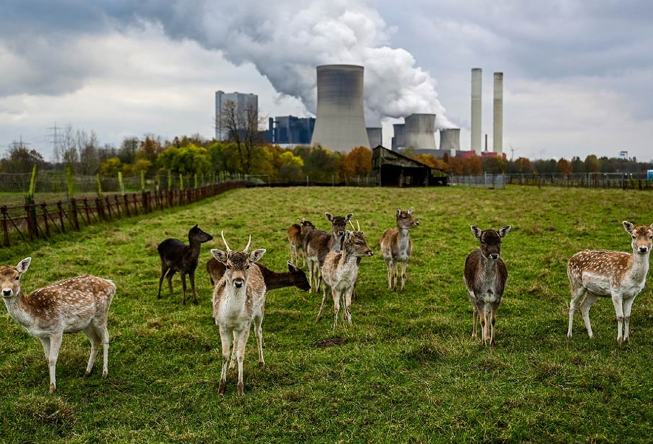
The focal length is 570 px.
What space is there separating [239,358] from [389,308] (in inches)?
146

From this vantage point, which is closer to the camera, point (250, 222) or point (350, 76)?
point (250, 222)

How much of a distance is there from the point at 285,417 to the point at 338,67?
239 ft

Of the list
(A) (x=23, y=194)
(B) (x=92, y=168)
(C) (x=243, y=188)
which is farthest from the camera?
(B) (x=92, y=168)

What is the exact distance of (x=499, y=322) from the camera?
8075 mm

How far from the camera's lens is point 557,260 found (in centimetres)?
1222

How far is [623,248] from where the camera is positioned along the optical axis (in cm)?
1358

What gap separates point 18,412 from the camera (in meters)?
5.29

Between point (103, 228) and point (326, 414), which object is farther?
point (103, 228)

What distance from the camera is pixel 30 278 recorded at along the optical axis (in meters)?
11.1

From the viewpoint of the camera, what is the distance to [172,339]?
7414 millimetres

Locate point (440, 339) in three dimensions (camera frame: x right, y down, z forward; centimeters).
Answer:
(146, 150, 724)

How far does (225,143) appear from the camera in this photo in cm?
7685

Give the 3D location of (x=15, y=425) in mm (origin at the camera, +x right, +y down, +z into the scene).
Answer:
(-2789, 1824, 5089)

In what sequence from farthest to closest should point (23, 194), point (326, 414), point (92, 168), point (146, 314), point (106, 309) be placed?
1. point (92, 168)
2. point (23, 194)
3. point (146, 314)
4. point (106, 309)
5. point (326, 414)

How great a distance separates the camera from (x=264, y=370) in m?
6.30

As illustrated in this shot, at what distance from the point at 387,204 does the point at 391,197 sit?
6.78 m

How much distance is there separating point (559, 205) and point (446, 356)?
1992cm

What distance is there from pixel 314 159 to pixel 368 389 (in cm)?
7355

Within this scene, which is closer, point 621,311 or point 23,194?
point 621,311

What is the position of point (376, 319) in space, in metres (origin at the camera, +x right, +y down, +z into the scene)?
(0.74, 1.44, 8.40)

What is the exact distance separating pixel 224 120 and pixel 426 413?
223 feet

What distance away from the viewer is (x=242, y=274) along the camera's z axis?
564 centimetres
